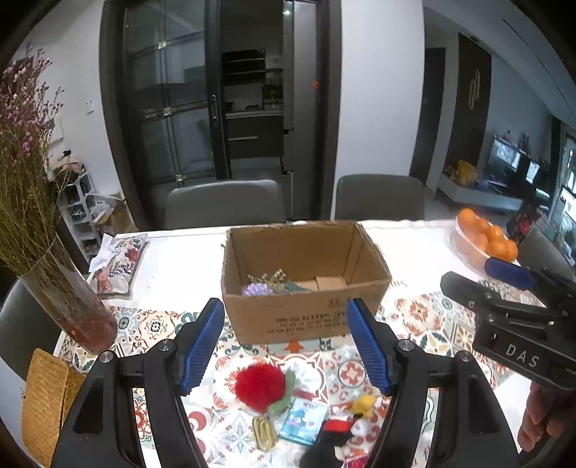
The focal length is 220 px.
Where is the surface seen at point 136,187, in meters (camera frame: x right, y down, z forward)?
(-1.189, -0.461, 1.433)

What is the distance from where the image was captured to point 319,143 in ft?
4.630

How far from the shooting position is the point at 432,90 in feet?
6.094

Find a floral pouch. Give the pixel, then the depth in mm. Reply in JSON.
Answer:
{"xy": [119, 263], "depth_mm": 434}

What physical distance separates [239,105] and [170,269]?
128.77 inches

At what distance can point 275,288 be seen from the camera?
0.405 m

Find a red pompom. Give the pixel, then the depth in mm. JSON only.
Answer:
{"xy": [260, 386], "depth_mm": 245}

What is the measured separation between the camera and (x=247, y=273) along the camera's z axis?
431 mm

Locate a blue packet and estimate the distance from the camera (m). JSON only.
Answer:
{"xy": [303, 419], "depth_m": 0.235}

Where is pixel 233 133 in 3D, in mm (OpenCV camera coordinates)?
(-754, -1615, 2872)

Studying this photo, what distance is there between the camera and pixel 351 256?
0.419m

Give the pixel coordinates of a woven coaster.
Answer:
(47, 403)

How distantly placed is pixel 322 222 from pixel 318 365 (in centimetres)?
24.6

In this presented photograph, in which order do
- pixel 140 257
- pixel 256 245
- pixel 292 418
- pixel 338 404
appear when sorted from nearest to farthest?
pixel 292 418 < pixel 338 404 < pixel 256 245 < pixel 140 257

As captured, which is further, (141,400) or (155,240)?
(155,240)

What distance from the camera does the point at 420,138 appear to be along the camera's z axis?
240.0 centimetres

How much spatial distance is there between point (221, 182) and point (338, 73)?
0.998 metres

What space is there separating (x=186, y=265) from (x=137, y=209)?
1356 millimetres

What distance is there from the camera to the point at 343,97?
1.062 meters

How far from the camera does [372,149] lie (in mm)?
1285

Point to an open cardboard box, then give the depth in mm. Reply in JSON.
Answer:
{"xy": [306, 317], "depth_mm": 304}

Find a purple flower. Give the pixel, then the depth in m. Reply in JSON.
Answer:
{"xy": [257, 289], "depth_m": 0.369}

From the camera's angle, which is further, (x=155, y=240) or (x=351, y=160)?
(x=351, y=160)
